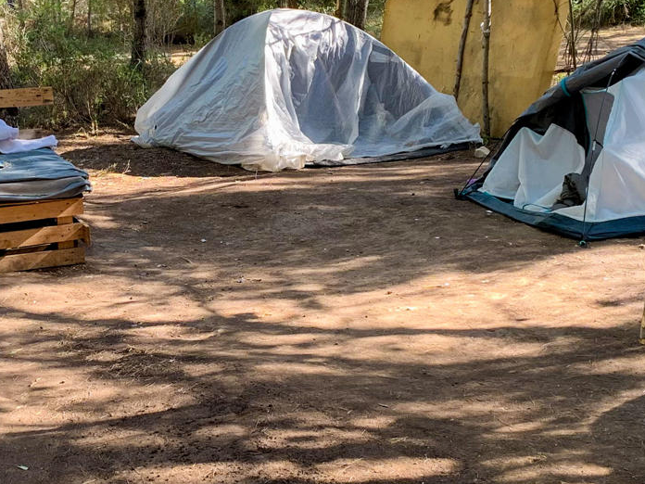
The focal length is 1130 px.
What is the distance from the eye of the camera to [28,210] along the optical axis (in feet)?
23.8

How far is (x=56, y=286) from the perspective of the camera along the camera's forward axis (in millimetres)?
6982

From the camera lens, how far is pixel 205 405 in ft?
16.6

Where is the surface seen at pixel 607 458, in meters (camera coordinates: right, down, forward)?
(1.09, 0.84, 4.46)

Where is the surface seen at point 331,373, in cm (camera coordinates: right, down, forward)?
(4, 64, 552)

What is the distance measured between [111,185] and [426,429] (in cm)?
609

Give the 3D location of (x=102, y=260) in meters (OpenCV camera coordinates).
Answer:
(-1.52, 0.12, 7.66)

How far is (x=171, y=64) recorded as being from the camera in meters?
15.5

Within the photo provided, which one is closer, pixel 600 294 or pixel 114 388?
pixel 114 388

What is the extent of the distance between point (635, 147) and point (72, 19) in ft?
41.8

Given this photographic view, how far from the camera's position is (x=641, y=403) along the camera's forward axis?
16.6 ft

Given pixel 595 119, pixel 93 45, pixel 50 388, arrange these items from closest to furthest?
1. pixel 50 388
2. pixel 595 119
3. pixel 93 45

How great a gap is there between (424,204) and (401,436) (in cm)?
480

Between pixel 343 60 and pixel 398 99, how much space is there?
28.7 inches

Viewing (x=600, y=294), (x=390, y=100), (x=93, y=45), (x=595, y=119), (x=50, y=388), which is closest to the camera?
(x=50, y=388)

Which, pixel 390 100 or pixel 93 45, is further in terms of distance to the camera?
pixel 93 45

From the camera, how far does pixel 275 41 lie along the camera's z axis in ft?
38.0

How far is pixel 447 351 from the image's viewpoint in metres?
5.85

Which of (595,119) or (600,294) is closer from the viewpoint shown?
(600,294)

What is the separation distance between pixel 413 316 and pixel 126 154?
577 cm

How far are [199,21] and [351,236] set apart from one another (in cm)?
1371

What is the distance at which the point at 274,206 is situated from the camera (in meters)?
9.45

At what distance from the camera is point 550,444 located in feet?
15.2
